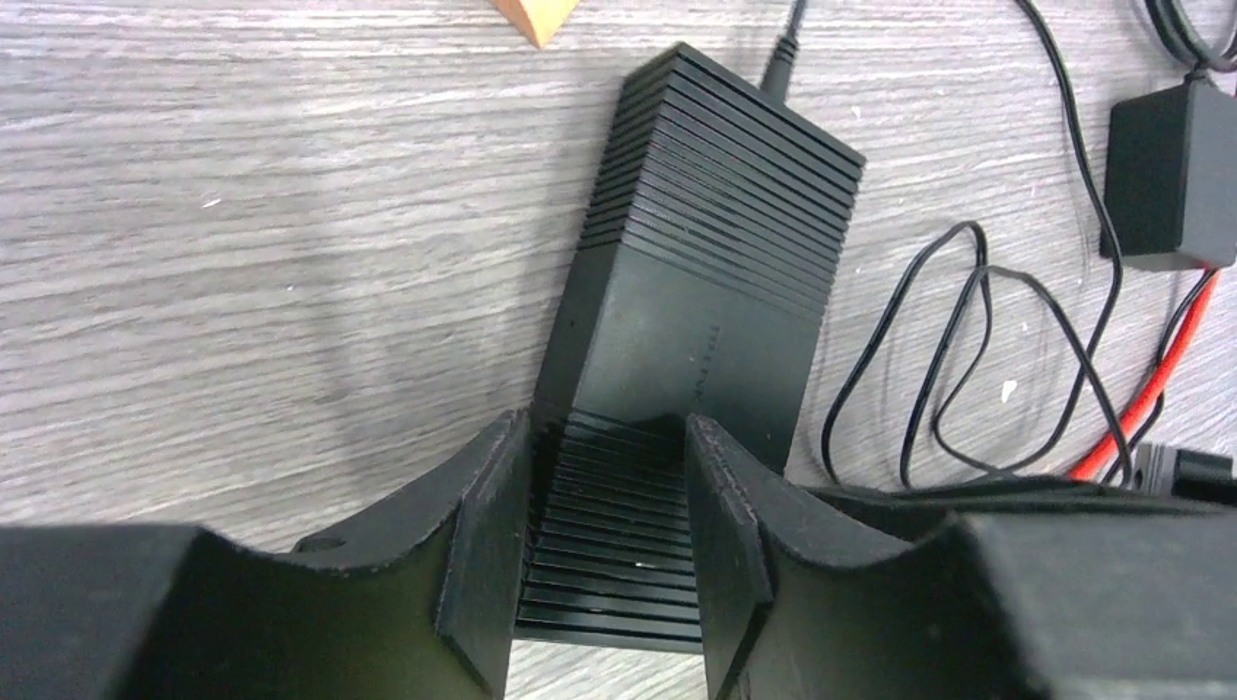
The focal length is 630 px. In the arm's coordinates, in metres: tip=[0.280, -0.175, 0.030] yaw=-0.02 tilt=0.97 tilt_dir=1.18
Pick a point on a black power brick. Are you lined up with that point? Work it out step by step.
Black power brick: pixel (1170, 200)
Spot straight below the gripper: (607, 429)
Offset right in the picture ≈ 0.252 m
Offset up in the picture ≈ 0.082 m
Picture right, in the arm's axes = (cos(yaw), sin(yaw)) = (cos(-0.02), sin(-0.02)) = (1.000, -0.020)
Picture up, in the arm's axes = (-sin(yaw), cos(yaw)) = (0.020, 1.000)
Move = offset right · picture right + offset up · picture up = 0.252 · (1.000, -0.020) + 0.082 · (0.020, 1.000) = (0.254, 0.077) m
New position = tip + move = (0.280, -0.175) + (0.254, 0.077) = (0.534, -0.098) m
Length of the move = √(0.254² + 0.077²) = 0.265 m
Lined up (within 0.02 m)? 0.265 ≥ 0.02, so no
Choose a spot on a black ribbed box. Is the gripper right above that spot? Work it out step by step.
Black ribbed box: pixel (684, 334)
Spot straight below the gripper: (607, 429)
Offset right in the picture ≈ 0.017 m
Offset up in the picture ≈ 0.022 m
Picture right, in the arm's axes = (cos(yaw), sin(yaw)) = (cos(-0.02), sin(-0.02)) = (1.000, -0.020)
Picture up, in the arm's axes = (-sin(yaw), cos(yaw)) = (0.020, 1.000)
Move = offset right · picture right + offset up · picture up = 0.017 · (1.000, -0.020) + 0.022 · (0.020, 1.000) = (0.017, 0.022) m
New position = tip + move = (0.280, -0.175) + (0.017, 0.022) = (0.297, -0.153) m
Length of the move = √(0.017² + 0.022²) = 0.028 m
Lined up (within 0.02 m)? 0.028 ≥ 0.02, so no
